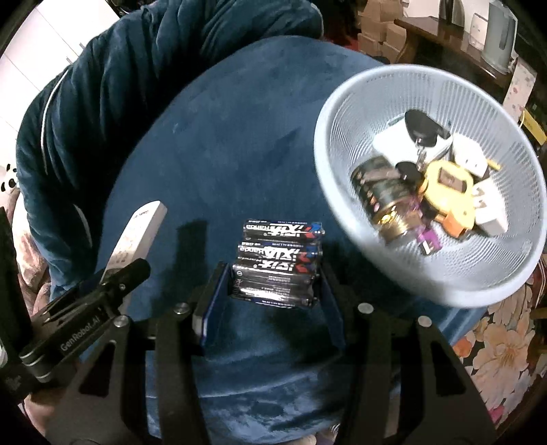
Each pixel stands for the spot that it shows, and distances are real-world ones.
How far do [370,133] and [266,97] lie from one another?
0.615ft

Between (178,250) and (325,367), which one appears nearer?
(325,367)

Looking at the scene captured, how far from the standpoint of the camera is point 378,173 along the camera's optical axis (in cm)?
16.1

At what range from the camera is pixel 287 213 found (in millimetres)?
228

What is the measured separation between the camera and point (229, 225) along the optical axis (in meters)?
0.249

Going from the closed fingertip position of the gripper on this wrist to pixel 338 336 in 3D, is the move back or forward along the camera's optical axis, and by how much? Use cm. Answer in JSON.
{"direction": "back", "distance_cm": 6.1}

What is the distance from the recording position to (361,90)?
0.184m

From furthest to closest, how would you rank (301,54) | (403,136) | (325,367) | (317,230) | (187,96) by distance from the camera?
(187,96)
(301,54)
(403,136)
(325,367)
(317,230)

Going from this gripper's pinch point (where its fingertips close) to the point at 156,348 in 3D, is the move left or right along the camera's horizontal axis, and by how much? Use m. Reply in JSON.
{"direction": "left", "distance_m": 0.038}

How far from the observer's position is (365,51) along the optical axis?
96.7 cm

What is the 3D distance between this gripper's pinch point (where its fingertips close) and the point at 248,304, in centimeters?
9.2

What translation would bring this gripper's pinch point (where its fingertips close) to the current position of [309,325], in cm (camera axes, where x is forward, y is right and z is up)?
(4.2, 3.5, -6.1)

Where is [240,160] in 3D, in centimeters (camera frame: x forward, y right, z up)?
(27.9, -4.0, 7.9)

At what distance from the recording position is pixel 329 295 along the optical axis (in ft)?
0.288

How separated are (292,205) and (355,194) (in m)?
0.073

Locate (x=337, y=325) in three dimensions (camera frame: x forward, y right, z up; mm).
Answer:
(72, 27, -42)

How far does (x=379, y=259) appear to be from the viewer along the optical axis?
0.110 meters

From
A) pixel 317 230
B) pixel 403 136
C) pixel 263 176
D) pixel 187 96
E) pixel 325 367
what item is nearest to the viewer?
pixel 317 230

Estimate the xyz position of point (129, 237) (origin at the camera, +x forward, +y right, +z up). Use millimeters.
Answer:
(169, -135, -18)

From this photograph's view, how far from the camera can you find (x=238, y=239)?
238mm

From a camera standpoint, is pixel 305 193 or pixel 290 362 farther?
pixel 305 193

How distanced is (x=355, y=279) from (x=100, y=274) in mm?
251

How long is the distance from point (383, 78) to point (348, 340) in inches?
10.08

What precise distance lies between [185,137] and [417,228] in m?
0.385

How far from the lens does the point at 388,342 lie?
0.053 m

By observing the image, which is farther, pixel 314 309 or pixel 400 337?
pixel 314 309
